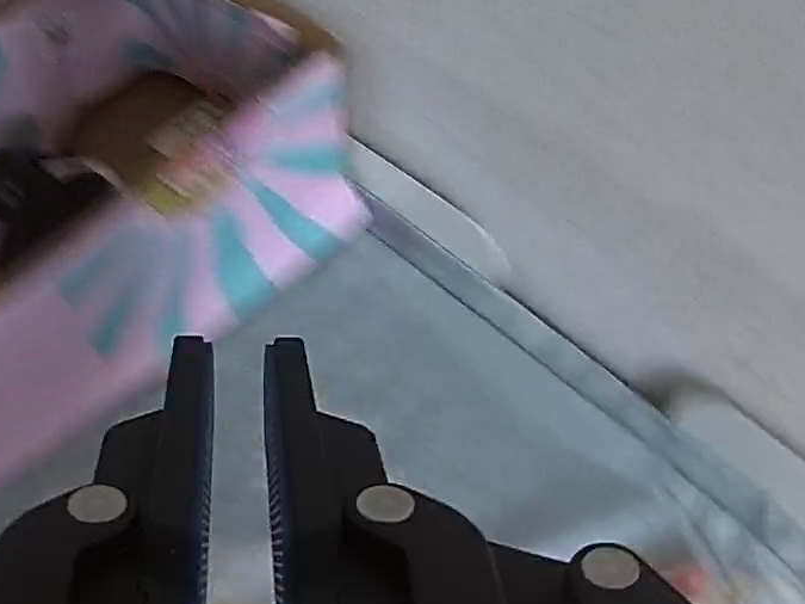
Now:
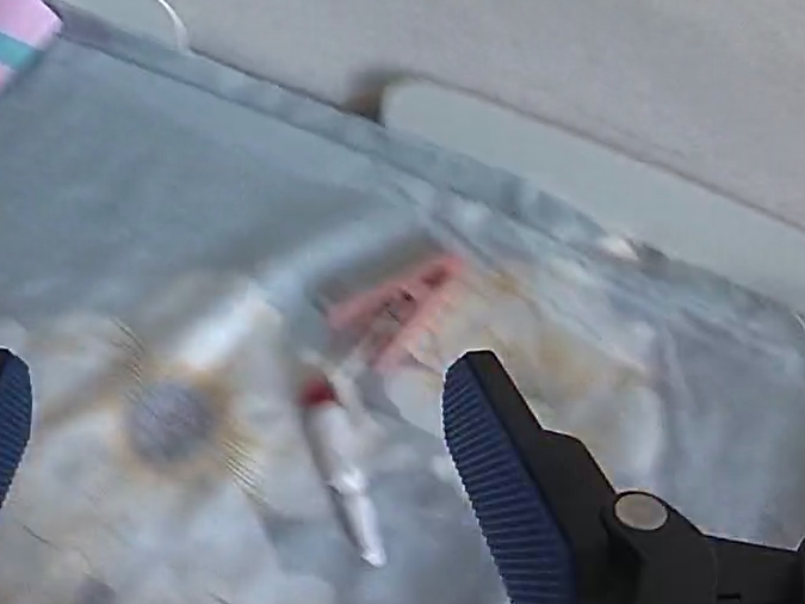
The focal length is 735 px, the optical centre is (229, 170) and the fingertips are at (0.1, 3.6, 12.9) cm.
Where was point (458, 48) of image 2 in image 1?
[767, 385]
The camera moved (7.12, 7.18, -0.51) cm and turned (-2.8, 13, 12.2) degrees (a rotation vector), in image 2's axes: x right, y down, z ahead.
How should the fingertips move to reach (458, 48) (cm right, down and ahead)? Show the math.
In image 1: (767, 385)
Lens distortion: too large to triangulate
Depth by eye ≈ 27.0 cm
Right of the camera ≈ 8.8 cm
Down from the camera ≈ -4.7 cm
From the fingertips = (right, down, depth) − fingertips = (8.8, -4.7, 27.0) − (0.1, 3.6, 12.9) = (8.7, -8.3, 14.1) cm
Between the fingers? no
